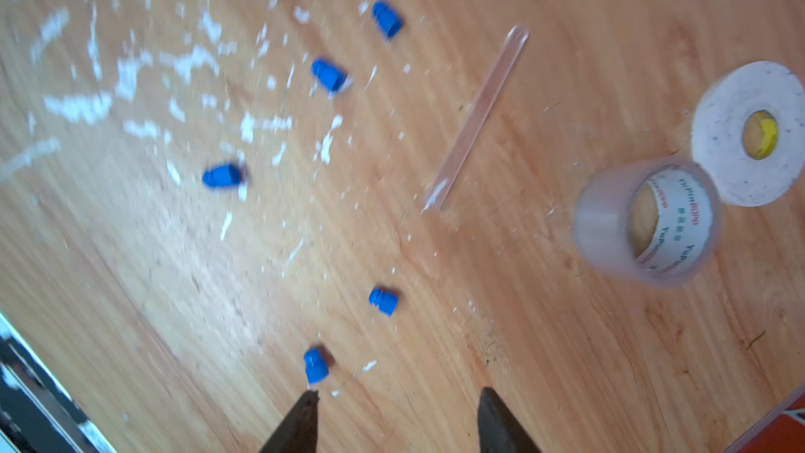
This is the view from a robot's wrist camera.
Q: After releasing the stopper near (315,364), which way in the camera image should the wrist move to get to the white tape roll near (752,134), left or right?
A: Right.
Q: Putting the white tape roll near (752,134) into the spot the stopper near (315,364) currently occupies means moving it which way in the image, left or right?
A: Left.
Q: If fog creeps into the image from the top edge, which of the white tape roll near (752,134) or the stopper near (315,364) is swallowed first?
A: The white tape roll.
